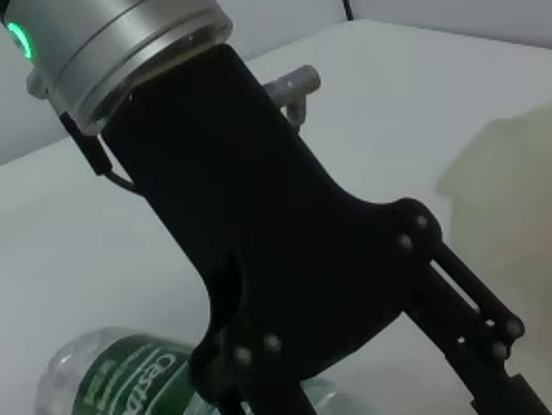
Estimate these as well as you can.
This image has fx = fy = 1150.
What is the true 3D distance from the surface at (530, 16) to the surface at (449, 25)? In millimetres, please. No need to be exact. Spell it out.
Ninety-two millimetres.

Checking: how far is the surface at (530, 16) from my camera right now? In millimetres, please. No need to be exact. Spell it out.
Seven hundred sixty-nine millimetres.

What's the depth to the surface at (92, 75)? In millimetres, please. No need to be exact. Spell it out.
Three hundred fourteen millimetres.

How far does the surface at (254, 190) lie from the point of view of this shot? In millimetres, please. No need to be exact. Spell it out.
Three hundred eleven millimetres.

